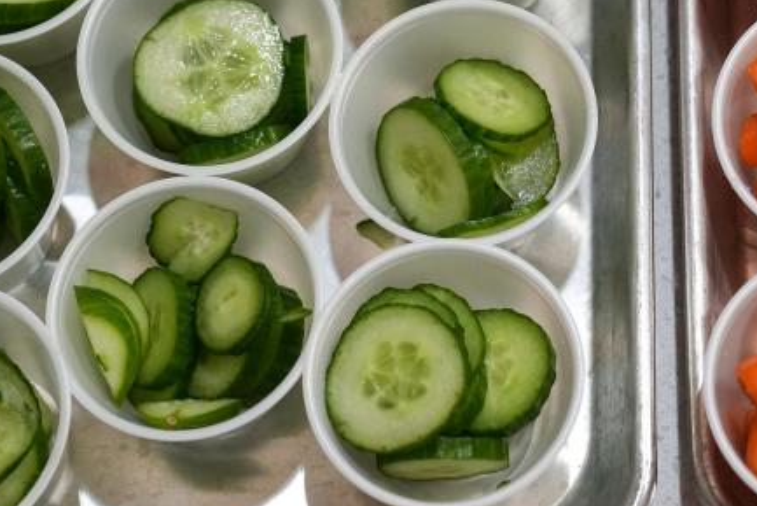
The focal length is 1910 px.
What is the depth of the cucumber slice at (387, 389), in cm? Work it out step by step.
Endpoints: (396, 304), (396, 453)
Real size: about 3.9 cm
Size in pixels = 453 - 304 = 149 px
Distance = focal length * real size / size in pixels = 1910 * 3.9 / 149 = 50.0 cm
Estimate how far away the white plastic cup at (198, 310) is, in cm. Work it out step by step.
Endpoints: (46, 310), (317, 310)
Real size: about 7.4 cm
Size in pixels = 317 - 46 = 271 px
Distance = focal length * real size / size in pixels = 1910 * 7.4 / 271 = 52.2 cm
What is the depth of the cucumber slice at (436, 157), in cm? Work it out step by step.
Endpoints: (400, 103), (464, 230)
Real size: about 3.9 cm
Size in pixels = sqrt((464 - 400)^2 + (230 - 103)^2) = 142 px
Distance = focal length * real size / size in pixels = 1910 * 3.9 / 142 = 52.5 cm
